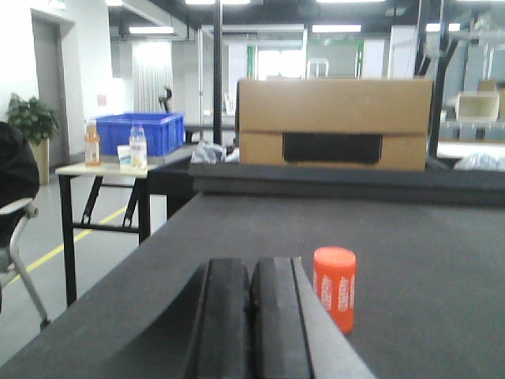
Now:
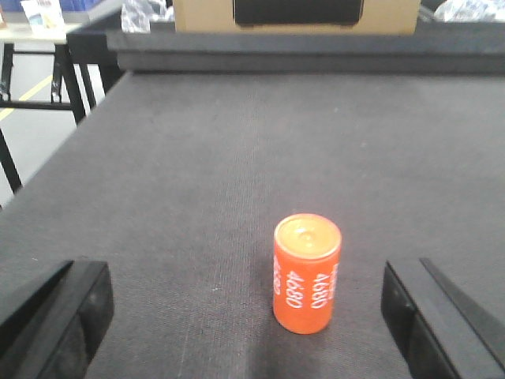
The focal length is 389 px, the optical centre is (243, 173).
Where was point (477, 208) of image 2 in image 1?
[470, 282]
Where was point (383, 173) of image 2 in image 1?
[397, 258]
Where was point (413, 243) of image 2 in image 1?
[417, 297]
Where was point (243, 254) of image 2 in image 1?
hidden
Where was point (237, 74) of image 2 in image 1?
[283, 197]
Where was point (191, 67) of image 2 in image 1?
[248, 190]
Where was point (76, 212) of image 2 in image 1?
[170, 266]
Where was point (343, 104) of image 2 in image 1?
[367, 218]
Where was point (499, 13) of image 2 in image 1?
out of view
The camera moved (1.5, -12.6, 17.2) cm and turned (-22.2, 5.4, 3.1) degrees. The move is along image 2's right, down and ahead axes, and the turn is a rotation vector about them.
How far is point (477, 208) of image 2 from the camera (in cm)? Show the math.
Match in image 1: (470, 282)
Lens distortion: small
Without the rotation = (470, 282) rotated by (22.2, -5.4, -3.1) degrees = (419, 116)
Shift in y = 116 - 208 = -92 px
Pixels from centre = 116 - 173 = -57 px
Depth = (focal length × move down - pixels from centre × move ahead) / shift = (389 × (-12.6) - (-57) × 17.2) / (-92) = (-4901.4 - (-980.4)) / (-92) = -3921 / (-92) = 42.6 cm
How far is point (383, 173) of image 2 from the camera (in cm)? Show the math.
Match in image 1: (397, 258)
Lens distortion: small
Without the rotation = (397, 258) rotated by (22.2, -5.4, -3.1) degrees = (355, 98)
Shift in y = 98 - 173 = -75 px
Pixels from centre = 98 - 173 = -75 px
Depth = (focal length × move down - pixels from centre × move ahead) / shift = (389 × (-12.6) - (-75) × 17.2) / (-75) = (-4901.4 - (-1290)) / (-75) = -3611.4 / (-75) = 48.2 cm
